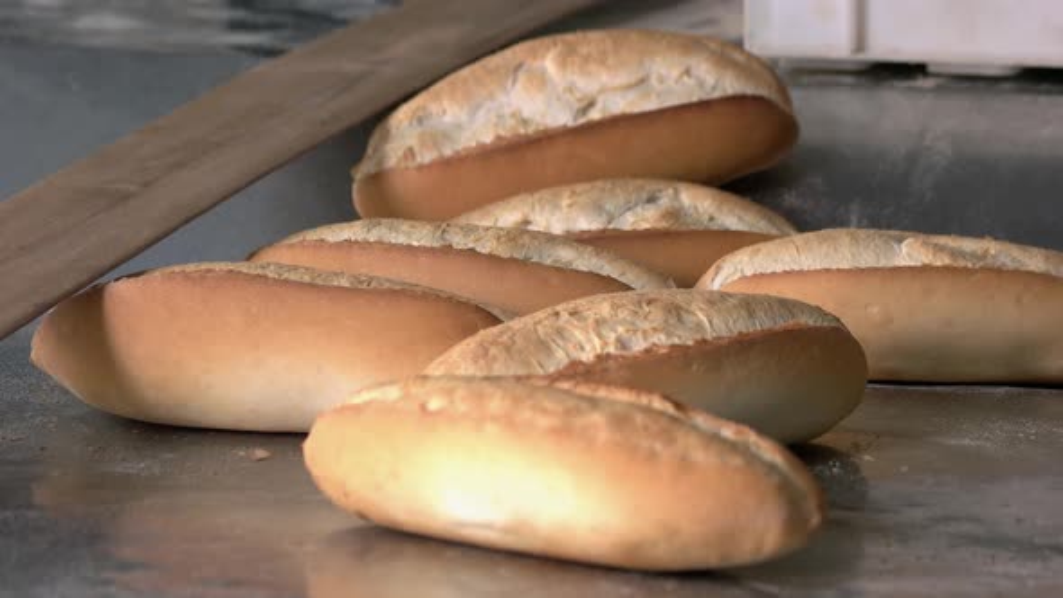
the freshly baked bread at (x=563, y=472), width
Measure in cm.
Something like 7.9 cm.
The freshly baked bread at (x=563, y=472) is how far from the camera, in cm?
127.6 cm or so.
